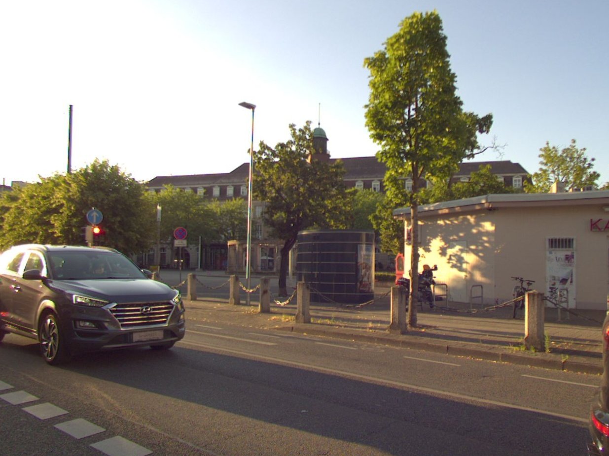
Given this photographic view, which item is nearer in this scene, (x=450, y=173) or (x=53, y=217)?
(x=450, y=173)

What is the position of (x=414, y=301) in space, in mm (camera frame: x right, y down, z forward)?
(2556, 1645, 11234)

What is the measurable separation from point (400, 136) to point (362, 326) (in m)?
4.46

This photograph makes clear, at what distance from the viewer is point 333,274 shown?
1792 centimetres

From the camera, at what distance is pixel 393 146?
10661 mm

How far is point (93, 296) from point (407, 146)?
7452mm

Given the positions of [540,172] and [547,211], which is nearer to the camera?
[547,211]

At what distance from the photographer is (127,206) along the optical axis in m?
29.3

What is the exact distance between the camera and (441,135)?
10.7 meters

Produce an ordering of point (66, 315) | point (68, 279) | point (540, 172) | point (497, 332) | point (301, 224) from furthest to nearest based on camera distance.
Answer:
point (540, 172) → point (301, 224) → point (497, 332) → point (68, 279) → point (66, 315)

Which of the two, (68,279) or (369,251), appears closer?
(68,279)

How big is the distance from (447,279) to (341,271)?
5122mm

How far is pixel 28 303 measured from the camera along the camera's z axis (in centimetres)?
728

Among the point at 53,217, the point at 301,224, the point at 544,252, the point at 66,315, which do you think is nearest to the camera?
the point at 66,315

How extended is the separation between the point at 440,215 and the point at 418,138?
10649 millimetres

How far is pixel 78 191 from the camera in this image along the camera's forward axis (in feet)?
92.8

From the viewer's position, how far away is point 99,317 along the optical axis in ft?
21.5

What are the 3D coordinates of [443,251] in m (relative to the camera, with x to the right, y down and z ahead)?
(5.82, 0.96, 20.45)

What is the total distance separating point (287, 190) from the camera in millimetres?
21227

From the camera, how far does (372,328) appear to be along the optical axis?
1125 centimetres

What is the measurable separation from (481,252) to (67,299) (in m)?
15.6

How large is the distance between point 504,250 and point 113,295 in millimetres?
15101

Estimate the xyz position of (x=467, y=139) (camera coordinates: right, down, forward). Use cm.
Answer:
(386, -204, 1161)
